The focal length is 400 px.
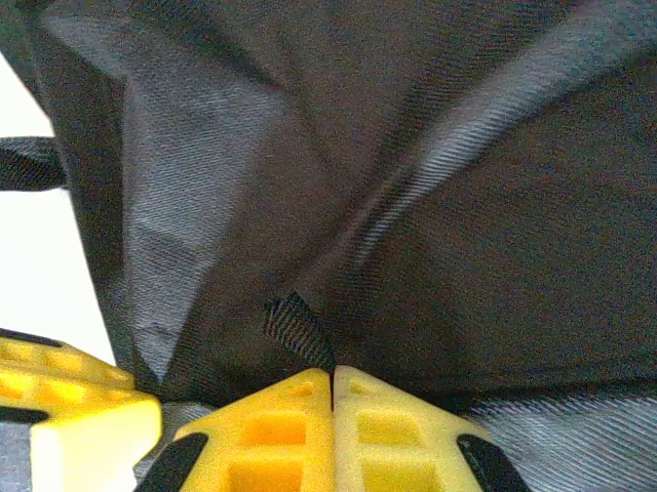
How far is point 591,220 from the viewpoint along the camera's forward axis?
93 mm

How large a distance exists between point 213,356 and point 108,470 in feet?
0.131

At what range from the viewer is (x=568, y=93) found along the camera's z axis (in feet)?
0.310

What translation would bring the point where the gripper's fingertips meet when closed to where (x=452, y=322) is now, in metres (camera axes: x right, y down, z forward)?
(0.030, -0.014, 0.007)

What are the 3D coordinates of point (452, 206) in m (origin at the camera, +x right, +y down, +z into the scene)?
(0.033, -0.010, 0.105)

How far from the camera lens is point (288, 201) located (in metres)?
0.126

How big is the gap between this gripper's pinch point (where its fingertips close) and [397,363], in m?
0.022

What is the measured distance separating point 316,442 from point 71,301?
0.212m

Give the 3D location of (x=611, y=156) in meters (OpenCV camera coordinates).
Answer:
(0.067, -0.021, 0.093)

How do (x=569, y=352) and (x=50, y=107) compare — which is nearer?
(x=569, y=352)

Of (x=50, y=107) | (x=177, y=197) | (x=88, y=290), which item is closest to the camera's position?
(x=177, y=197)

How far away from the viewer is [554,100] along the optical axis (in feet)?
0.312

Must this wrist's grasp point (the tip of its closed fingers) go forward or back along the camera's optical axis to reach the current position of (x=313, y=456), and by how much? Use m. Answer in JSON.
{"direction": "back", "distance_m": 0.036}

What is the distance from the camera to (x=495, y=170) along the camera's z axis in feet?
0.331

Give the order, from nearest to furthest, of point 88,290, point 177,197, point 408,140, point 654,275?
point 654,275, point 408,140, point 177,197, point 88,290

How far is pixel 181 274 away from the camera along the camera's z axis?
0.433ft

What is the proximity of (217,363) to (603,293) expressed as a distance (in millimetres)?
107

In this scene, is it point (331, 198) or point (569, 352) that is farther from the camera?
point (331, 198)

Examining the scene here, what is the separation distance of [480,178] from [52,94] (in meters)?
0.178

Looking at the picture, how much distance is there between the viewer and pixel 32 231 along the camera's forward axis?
231 millimetres

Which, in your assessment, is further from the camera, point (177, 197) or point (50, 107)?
point (50, 107)

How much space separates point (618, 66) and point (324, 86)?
73 mm

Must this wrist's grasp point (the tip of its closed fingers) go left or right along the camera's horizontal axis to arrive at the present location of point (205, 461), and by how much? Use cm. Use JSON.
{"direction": "left", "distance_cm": 1.9}

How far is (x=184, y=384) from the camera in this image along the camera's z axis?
0.418 ft

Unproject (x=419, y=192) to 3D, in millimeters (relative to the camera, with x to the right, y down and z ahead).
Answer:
(25, -14, 107)

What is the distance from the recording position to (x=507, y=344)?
0.095 metres

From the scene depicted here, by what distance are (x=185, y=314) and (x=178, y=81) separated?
0.079 m
